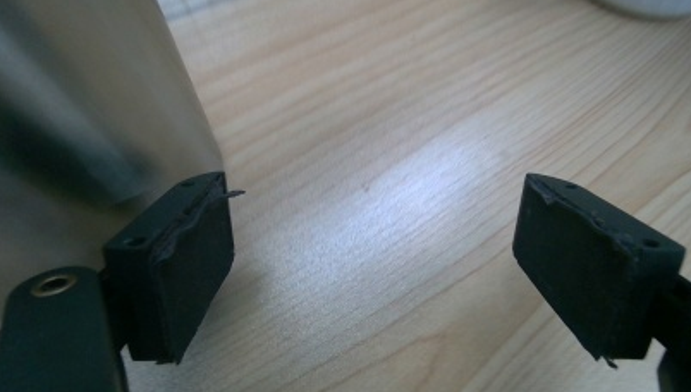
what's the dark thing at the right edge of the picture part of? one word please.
gripper

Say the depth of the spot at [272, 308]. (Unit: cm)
11.2 cm

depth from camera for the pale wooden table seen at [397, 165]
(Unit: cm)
13.9 cm

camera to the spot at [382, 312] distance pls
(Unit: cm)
11.3 cm

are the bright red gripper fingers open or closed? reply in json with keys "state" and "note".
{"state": "open", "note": "the gripper fingers are black, not bright red"}

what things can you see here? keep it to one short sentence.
a wood-grain surface, two black gripper fingers, a blurry shiny grey object on the left and part of a pale object at the top right.

